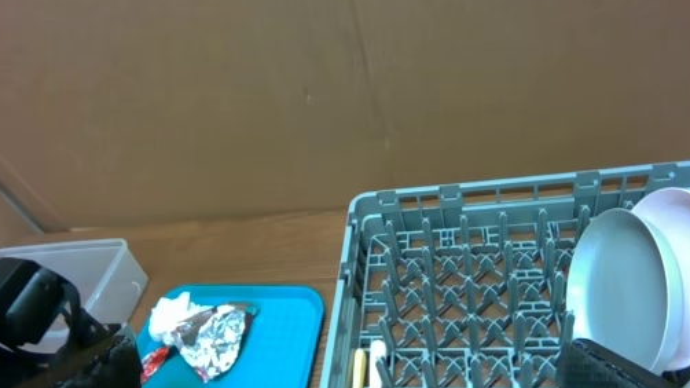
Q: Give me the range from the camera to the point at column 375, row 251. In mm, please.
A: Estimated at 702 mm.
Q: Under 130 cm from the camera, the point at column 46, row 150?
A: yes
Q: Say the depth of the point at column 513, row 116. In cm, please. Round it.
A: 66 cm, roughly.
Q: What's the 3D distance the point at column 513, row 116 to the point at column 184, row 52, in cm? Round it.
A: 50 cm
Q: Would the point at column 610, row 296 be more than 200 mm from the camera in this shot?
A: yes
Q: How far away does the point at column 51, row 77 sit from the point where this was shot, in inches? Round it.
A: That's 29 in.
